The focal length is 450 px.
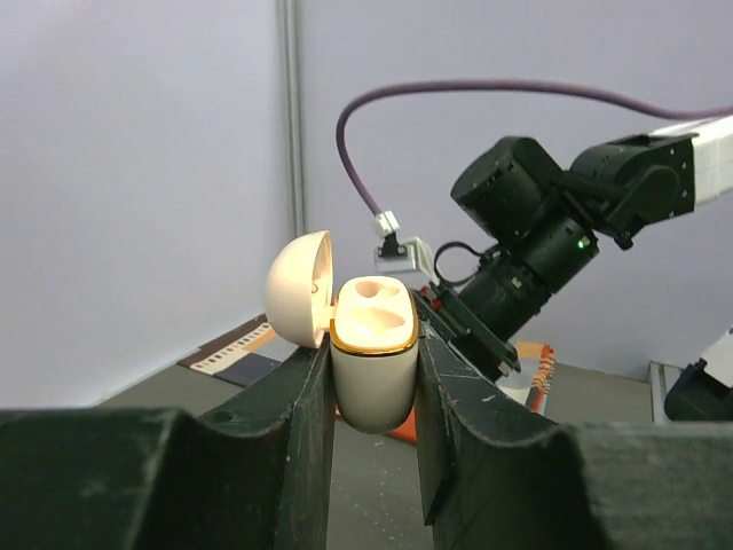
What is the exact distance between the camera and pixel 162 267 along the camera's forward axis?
733 millimetres

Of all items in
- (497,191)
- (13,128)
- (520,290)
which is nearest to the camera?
(497,191)

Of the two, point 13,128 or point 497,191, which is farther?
point 13,128

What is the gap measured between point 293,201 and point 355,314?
90.6 cm

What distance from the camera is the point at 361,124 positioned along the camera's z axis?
88.3 centimetres

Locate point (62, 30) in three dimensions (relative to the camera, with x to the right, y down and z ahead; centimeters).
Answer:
(-38.6, -30.5, 55.1)

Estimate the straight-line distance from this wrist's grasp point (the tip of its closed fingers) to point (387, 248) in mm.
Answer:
240

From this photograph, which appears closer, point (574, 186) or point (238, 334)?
point (574, 186)

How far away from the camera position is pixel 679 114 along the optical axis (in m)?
0.612

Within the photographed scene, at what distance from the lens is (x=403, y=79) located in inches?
32.14

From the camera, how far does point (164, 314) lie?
75.2cm

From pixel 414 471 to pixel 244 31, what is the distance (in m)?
0.777

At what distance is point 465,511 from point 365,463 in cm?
51.1

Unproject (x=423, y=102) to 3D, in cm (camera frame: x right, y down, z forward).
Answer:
(9.2, -31.5, 81.1)

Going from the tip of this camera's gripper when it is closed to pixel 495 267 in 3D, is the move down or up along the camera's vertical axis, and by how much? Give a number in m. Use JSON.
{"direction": "up", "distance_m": 0.026}

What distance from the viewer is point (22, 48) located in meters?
0.520

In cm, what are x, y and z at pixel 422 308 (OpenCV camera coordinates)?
(3.6, 2.4, 32.9)

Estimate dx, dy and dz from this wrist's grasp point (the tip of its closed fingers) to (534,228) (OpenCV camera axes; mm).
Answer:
(121, -55, 187)

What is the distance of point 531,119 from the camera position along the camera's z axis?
73.3 cm

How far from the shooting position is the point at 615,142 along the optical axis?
35.1 cm

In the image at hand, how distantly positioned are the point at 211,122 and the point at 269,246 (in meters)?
0.283

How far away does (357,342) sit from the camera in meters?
0.107

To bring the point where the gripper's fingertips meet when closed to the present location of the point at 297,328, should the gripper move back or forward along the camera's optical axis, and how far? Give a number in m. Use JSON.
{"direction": "back", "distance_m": 0.042}

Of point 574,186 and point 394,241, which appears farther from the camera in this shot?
point 394,241

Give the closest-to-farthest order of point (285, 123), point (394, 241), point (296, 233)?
1. point (394, 241)
2. point (285, 123)
3. point (296, 233)

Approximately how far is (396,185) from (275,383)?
81.5 cm

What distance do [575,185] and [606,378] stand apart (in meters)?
0.510
